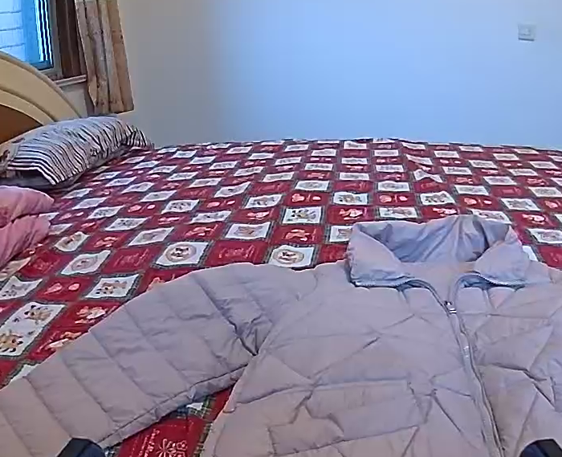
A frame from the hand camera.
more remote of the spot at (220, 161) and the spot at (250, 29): The spot at (250, 29)
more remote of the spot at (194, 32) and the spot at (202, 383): The spot at (194, 32)
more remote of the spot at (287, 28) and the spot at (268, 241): The spot at (287, 28)
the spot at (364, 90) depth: 2.39 m
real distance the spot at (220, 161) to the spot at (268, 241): 0.69 m
